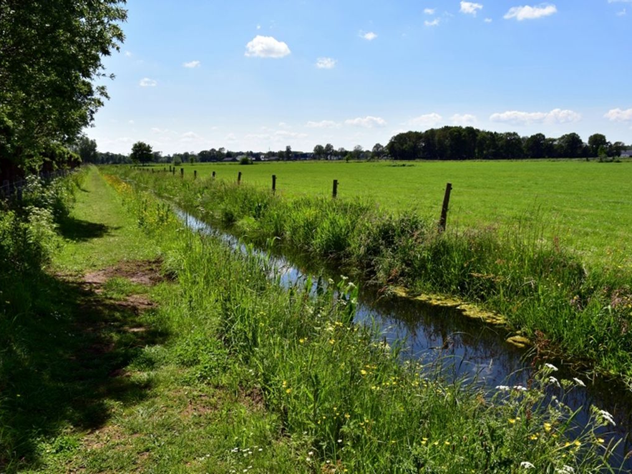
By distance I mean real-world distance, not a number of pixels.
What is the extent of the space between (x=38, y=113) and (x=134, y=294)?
515 centimetres

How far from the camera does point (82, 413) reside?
169 inches

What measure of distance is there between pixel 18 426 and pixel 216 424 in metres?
1.85

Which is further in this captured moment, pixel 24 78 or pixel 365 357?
pixel 24 78

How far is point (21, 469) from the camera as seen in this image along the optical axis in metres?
3.44

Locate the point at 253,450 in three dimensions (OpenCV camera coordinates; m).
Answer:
(-0.57, 1.97, 3.72)

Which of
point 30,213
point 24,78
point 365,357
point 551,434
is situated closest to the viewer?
point 551,434

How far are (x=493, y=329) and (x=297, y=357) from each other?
4541 millimetres

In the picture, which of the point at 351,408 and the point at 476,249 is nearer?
the point at 351,408

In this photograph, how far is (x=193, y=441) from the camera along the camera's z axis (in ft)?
12.8

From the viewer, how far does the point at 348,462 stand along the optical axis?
344 centimetres

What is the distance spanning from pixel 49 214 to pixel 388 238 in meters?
9.87

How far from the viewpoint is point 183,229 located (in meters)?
12.7

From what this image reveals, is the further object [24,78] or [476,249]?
[476,249]

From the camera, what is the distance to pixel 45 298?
7.08m

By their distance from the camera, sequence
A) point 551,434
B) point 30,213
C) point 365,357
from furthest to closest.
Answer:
point 30,213 → point 365,357 → point 551,434

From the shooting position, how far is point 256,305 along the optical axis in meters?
6.31

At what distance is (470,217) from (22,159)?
65.1ft

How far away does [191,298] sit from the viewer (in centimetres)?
748

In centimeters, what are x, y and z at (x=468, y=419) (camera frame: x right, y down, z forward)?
(147, 176, 381)

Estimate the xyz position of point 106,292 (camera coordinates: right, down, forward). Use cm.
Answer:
(-428, 114, 836)

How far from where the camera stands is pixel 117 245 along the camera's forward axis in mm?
12991

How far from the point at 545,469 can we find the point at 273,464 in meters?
2.28
